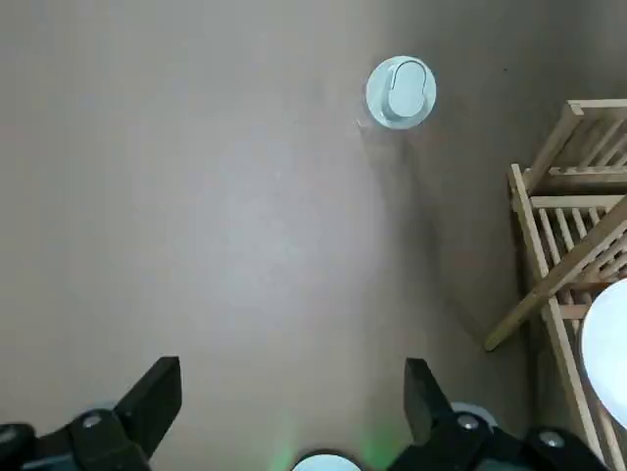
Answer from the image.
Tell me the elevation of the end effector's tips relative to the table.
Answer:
I'd estimate 435 mm.
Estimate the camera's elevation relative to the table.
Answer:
It's 572 mm up.
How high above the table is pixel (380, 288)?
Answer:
It's 0 mm up.
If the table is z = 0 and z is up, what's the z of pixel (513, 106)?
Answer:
It's 0 mm up.
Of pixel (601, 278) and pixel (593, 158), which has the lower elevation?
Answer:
Pixel (593, 158) is lower.
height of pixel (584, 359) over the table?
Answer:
Its height is 198 mm.
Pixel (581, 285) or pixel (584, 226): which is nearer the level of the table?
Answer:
Pixel (584, 226) is lower.
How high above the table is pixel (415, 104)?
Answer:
It's 247 mm up.
